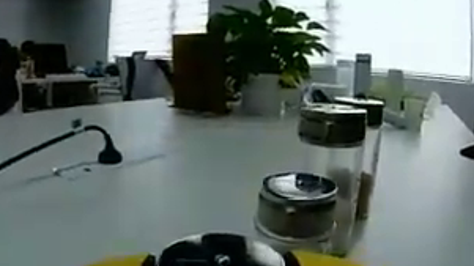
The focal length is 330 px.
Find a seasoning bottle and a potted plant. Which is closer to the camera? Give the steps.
Seasoning bottle: at (333, 129), depth ≈ 23.0 cm
Potted plant: at (270, 43), depth ≈ 97.8 cm
Depths: 23.0 < 97.8
Closer to the camera: seasoning bottle
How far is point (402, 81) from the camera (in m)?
1.08
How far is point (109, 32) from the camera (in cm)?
397.1
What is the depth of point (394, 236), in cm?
27.3
